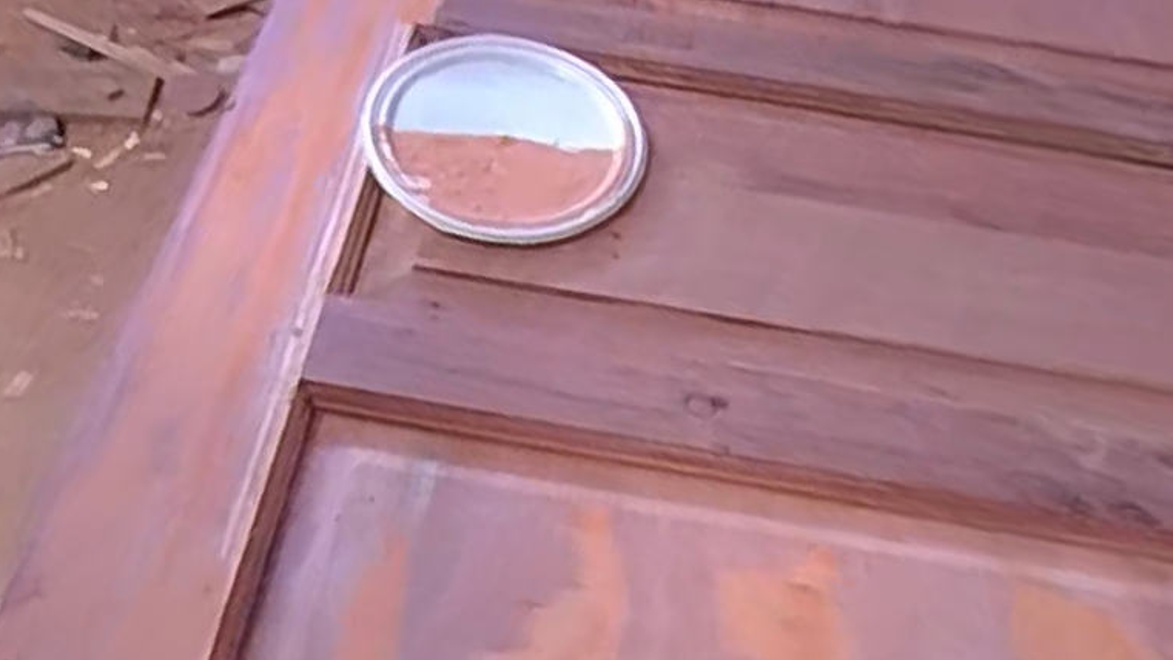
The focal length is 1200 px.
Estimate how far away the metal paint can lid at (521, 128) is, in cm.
77.1
